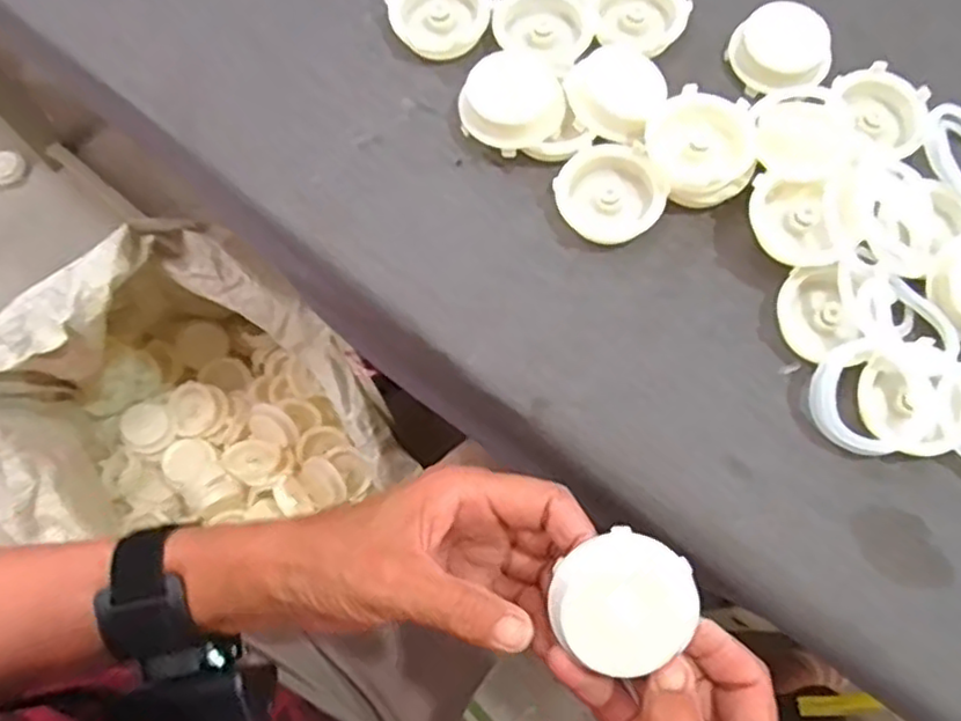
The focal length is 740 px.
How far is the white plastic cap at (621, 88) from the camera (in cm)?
41.1
